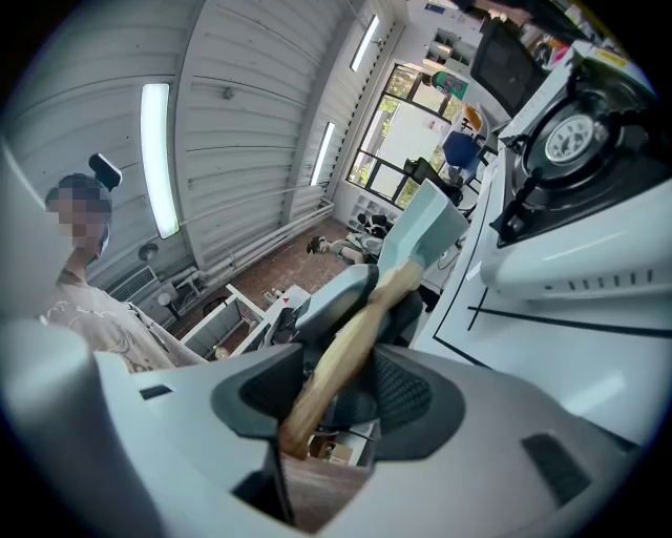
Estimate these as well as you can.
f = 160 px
The spot at pixel (308, 185) has a depth from the camera of 315 centimeters.
The distance between the camera and the spot at pixel (449, 177) comes out to 228 centimeters.
The estimated depth of the spot at pixel (327, 174) from the camera is 373 centimeters.
Between the spot at pixel (425, 144) and the spot at pixel (449, 177), the distance is 110 centimeters.
The z-distance from the camera to the spot at pixel (237, 146) is 145 centimeters.
Out of the spot at pixel (336, 183) and the spot at pixel (299, 282), closest to the camera is the spot at pixel (299, 282).
As the crow flies, the spot at pixel (327, 174) to the spot at pixel (237, 146) is 263 centimeters.
As the crow flies, the spot at pixel (299, 282) to the spot at pixel (308, 185) is 206 centimeters.
